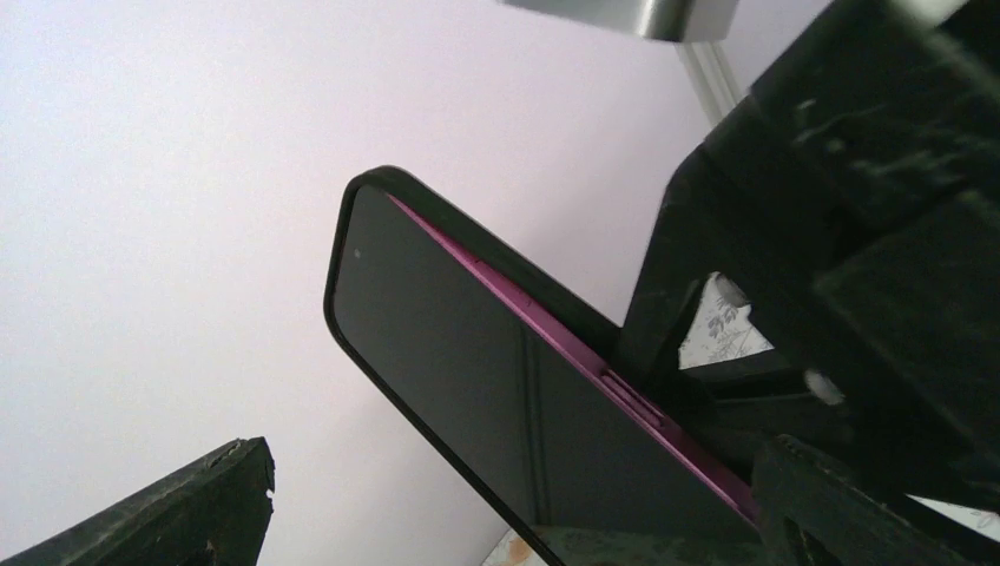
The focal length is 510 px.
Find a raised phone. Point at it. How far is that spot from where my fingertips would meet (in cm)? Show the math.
Where the fingertips would meet: pixel (511, 466), depth ≈ 9.5 cm
Raised phone: pixel (472, 389), depth ≈ 14.6 cm
Ahead = object depth − fingertip depth = 14.6 − 9.5 = 5.1 cm
Right of the fingertips ≈ -1.0 cm
Down from the fingertips ≈ -0.4 cm
Total distance = √(ahead² + right² + down²) = √(5.1² + (-1.0)² + (-0.4)²) = 5.2 cm
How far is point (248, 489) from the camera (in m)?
0.087
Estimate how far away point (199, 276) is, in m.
0.349
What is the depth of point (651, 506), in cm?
11.8
